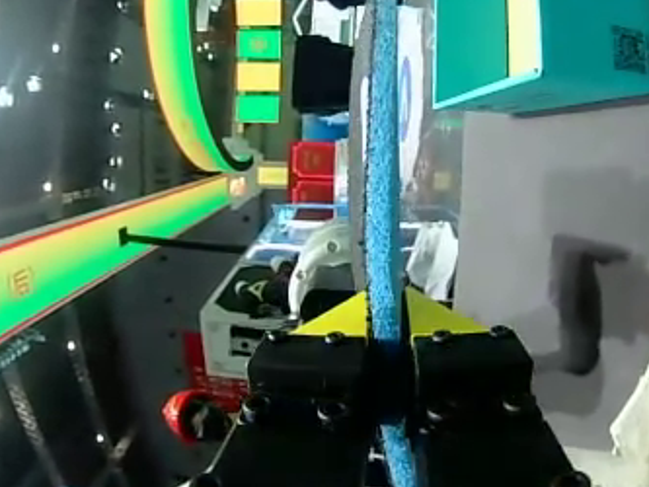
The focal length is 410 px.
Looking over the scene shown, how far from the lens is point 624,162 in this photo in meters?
0.339

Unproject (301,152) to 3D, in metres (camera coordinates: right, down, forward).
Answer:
(-0.450, -1.678, 7.602)

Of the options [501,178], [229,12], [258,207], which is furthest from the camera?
[258,207]

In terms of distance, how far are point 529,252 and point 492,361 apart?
578 millimetres

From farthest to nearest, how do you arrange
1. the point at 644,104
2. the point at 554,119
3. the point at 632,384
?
the point at 554,119 > the point at 632,384 > the point at 644,104

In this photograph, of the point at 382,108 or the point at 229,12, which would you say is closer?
the point at 382,108

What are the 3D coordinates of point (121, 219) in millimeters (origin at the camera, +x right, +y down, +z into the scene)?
(-3553, -239, 6655)

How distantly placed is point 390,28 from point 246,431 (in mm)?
105

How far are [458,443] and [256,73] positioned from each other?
7786 mm

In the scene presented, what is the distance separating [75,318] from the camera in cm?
610.8

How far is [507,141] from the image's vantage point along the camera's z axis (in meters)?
0.645

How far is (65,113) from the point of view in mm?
5311

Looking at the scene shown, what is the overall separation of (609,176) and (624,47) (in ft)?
0.520

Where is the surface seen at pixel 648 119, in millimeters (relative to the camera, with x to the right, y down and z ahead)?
(306, -102, 292)

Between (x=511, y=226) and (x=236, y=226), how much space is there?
792.9cm

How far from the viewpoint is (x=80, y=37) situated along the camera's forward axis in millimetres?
5104

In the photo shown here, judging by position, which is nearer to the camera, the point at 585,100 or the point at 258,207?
the point at 585,100

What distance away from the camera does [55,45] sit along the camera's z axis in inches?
185.47

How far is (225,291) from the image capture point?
602.7 cm

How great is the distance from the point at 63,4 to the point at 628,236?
6.863 m

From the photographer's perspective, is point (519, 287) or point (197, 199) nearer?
point (519, 287)

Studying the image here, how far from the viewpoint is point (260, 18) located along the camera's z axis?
6.765m

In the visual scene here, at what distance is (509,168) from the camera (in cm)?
64.7
